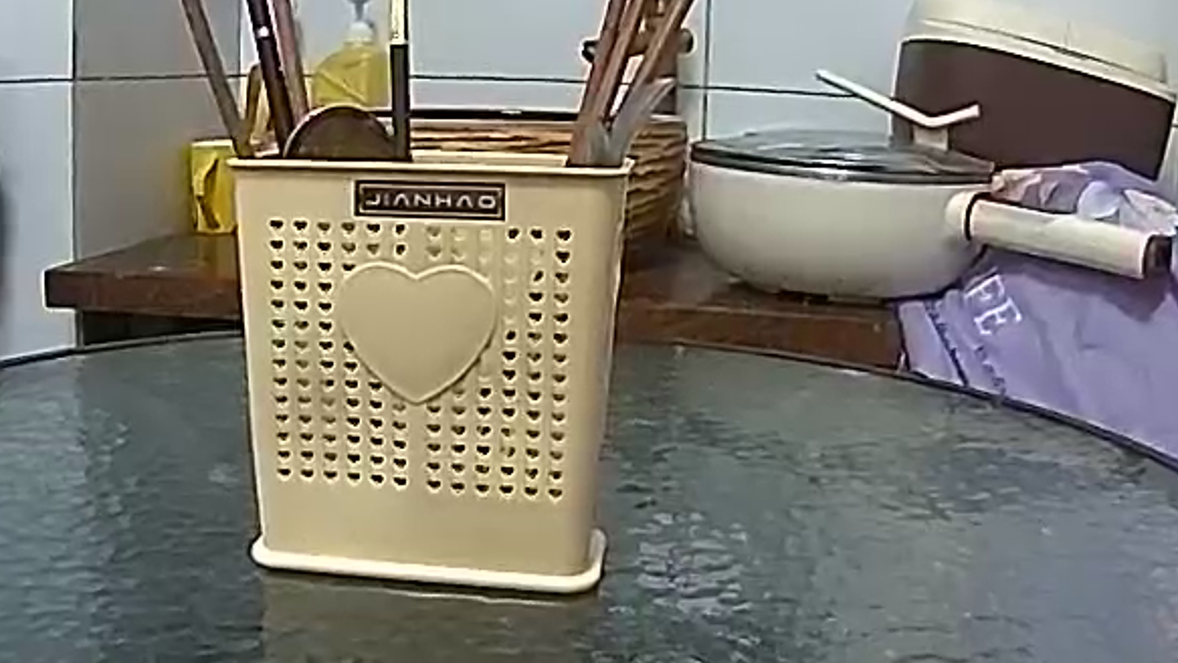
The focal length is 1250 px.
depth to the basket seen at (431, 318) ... 17 inches.
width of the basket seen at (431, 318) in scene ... 5 inches.
